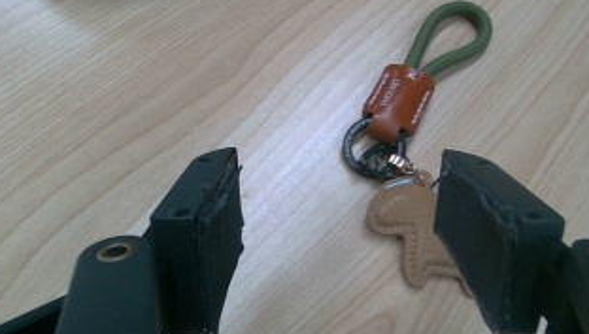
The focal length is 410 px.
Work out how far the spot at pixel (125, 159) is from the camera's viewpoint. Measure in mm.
~181 mm.
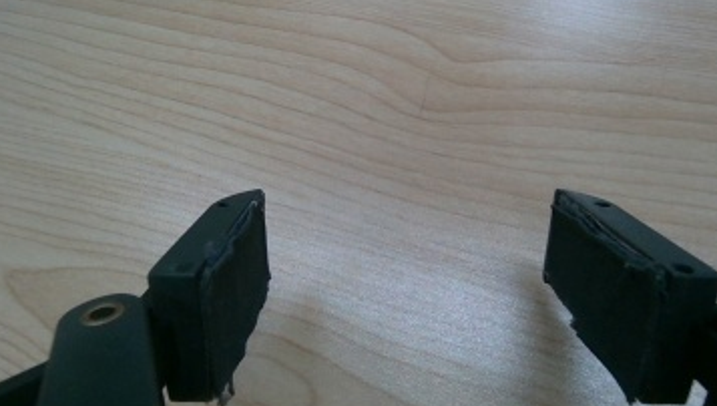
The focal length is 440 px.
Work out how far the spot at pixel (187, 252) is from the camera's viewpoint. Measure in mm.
~71 mm.
